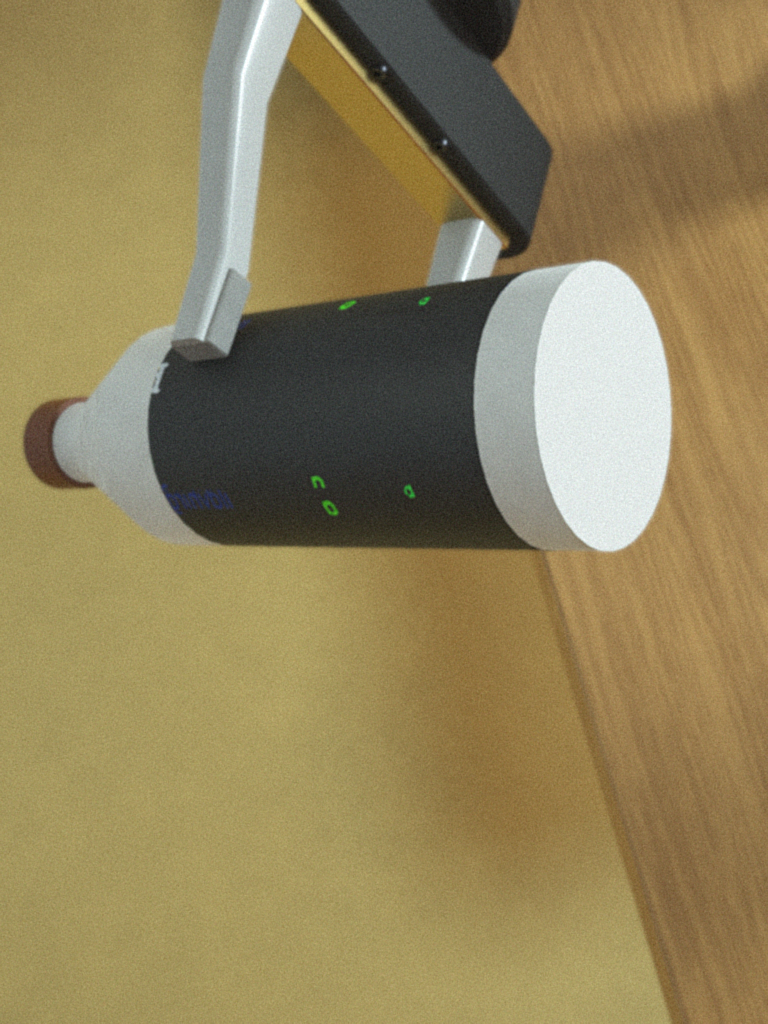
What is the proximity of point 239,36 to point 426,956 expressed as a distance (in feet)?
4.072

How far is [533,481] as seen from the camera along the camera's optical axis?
0.255 meters

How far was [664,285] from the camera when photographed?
2.091ft

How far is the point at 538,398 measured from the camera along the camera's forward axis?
25.0cm

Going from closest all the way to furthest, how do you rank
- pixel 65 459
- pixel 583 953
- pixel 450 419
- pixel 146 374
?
pixel 450 419 → pixel 146 374 → pixel 65 459 → pixel 583 953

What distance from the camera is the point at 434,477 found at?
27.0cm

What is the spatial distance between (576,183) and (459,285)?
403mm

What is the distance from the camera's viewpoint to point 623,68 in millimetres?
677

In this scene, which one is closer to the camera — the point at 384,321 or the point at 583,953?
the point at 384,321

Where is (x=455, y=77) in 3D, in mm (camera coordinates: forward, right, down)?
(379, 23, -137)

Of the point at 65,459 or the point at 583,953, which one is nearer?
the point at 65,459

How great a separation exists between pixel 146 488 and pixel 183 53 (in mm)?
1571

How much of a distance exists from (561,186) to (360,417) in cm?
42.1

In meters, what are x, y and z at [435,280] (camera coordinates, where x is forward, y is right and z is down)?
(0.398, 0.017, -0.077)

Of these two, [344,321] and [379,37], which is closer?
[344,321]

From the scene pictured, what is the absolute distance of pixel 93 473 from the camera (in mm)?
355

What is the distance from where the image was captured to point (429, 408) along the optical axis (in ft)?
0.870

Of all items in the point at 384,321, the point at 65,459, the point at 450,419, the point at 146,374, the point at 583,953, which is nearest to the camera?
the point at 450,419

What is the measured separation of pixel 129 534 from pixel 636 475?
4.265 ft

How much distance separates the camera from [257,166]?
1.048ft

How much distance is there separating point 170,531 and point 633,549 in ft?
1.026

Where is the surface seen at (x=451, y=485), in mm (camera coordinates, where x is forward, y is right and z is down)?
(268, 15, -6)

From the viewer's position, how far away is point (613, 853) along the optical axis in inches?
55.65
